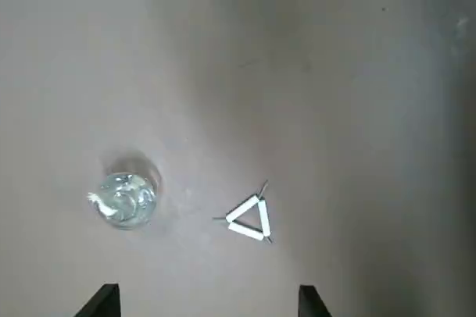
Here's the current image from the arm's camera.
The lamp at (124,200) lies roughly 25 cm from the fingertips.
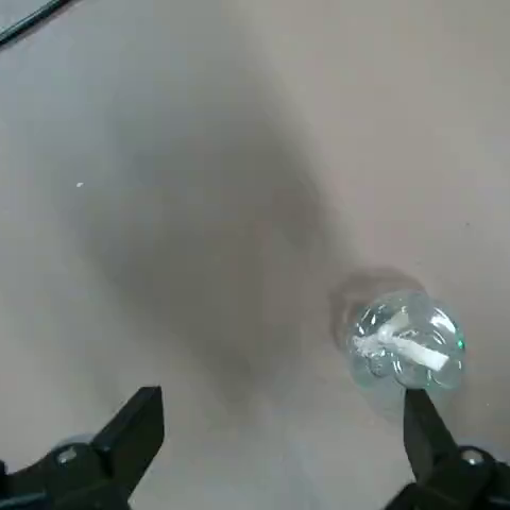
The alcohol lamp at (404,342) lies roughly 16 cm from the fingertips.
